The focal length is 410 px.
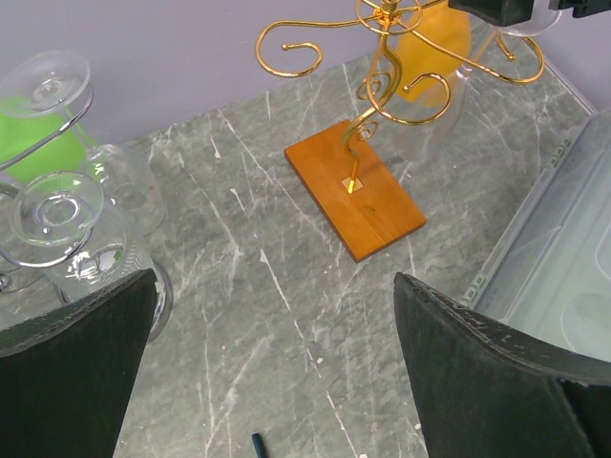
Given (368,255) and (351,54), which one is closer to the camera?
(368,255)

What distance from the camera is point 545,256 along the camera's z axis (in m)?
0.385

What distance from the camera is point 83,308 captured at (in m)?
0.102

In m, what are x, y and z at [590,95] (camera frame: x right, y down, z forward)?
(0.517, -0.242, 0.763)

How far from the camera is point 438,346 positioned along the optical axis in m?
0.105

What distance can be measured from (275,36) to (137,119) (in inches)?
10.10

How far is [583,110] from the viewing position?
0.717 meters

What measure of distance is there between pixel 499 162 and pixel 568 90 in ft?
0.702

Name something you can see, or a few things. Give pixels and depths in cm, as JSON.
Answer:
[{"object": "rack", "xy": [370, 110], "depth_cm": 46.9}]

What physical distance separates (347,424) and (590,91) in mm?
718

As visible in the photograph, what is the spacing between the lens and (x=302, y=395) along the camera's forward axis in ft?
1.711

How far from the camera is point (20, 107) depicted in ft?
0.935

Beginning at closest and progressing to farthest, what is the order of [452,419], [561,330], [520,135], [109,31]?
[452,419], [561,330], [109,31], [520,135]

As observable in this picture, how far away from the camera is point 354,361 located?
1.772 ft

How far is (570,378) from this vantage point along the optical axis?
5.9 centimetres

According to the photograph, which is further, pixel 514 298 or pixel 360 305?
pixel 360 305

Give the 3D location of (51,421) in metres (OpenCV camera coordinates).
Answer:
(-0.053, 0.040, 0.082)

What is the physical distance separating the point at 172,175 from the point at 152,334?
0.830ft
